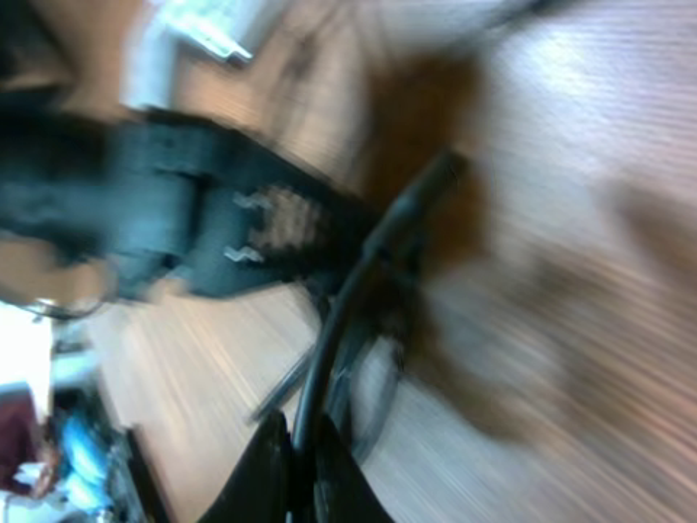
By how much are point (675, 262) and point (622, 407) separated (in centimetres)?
4.5

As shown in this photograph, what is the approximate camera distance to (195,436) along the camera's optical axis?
1.296ft

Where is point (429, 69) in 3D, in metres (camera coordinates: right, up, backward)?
(0.033, 0.079, -0.198)

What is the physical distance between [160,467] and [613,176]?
1.594ft

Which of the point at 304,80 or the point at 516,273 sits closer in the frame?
the point at 516,273

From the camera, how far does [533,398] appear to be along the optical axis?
167mm

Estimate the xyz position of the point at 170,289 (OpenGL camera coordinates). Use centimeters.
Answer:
(-16.9, -2.7, -43.3)

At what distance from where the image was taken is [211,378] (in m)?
0.366

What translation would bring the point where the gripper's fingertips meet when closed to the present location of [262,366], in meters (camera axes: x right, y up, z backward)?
(-0.047, -0.034, -0.211)

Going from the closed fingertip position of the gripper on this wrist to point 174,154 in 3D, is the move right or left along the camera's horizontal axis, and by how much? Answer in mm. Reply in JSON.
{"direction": "left", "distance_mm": 47}

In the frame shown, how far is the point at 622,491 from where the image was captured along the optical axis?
147 mm

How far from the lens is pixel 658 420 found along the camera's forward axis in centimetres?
13.9

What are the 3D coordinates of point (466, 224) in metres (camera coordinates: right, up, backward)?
(0.044, 0.014, -0.185)

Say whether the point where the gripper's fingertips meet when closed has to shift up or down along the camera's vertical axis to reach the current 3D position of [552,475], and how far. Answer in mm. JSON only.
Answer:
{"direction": "down", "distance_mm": 36}

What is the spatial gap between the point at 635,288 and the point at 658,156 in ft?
0.122

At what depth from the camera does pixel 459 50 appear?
18.6cm

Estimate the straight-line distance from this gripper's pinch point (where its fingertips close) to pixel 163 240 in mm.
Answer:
89

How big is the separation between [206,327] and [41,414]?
91.41 inches

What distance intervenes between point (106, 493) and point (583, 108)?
22.96 inches

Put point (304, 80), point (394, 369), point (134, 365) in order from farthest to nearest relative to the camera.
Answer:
point (134, 365)
point (304, 80)
point (394, 369)

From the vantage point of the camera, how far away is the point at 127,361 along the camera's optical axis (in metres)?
0.562

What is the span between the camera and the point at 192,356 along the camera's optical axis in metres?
0.394

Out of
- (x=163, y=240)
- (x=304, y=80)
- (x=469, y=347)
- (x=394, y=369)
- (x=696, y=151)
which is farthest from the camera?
(x=304, y=80)

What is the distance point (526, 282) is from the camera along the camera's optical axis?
168 millimetres

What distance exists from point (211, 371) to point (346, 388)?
0.170 meters

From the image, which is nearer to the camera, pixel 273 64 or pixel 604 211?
pixel 604 211

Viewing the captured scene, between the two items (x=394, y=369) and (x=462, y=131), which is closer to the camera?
(x=462, y=131)
